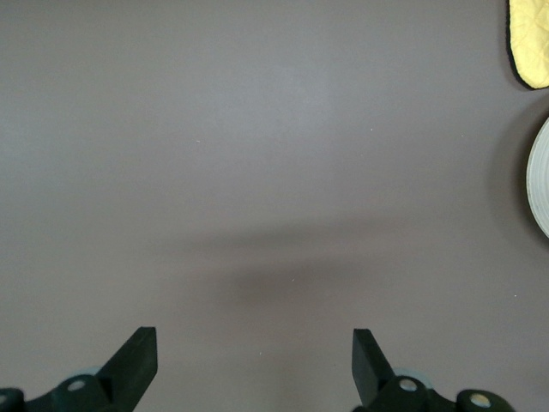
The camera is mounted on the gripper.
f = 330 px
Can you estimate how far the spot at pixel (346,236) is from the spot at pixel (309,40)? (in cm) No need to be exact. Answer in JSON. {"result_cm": 32}
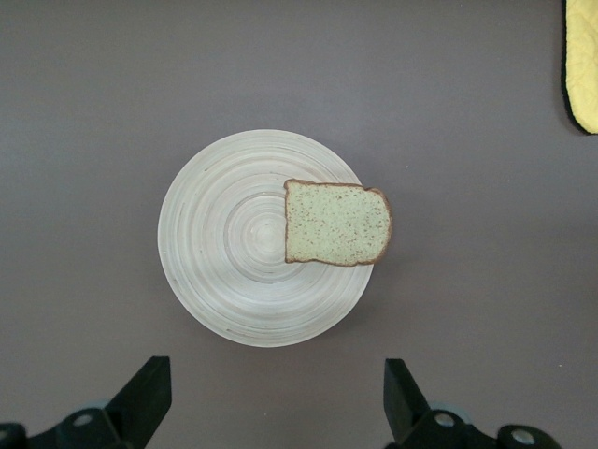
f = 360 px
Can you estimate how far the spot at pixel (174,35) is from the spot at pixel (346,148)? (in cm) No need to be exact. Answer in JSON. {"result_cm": 29}
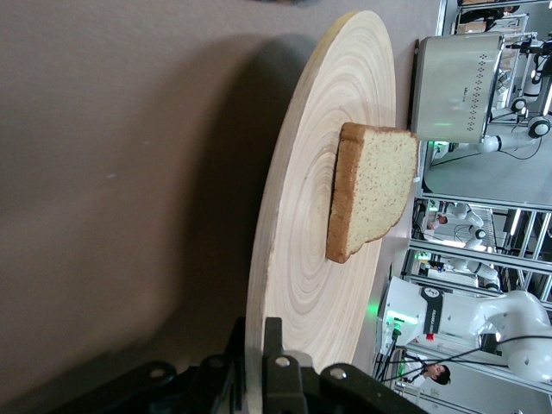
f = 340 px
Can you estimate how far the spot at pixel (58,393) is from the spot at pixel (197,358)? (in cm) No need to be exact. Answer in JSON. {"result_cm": 7}
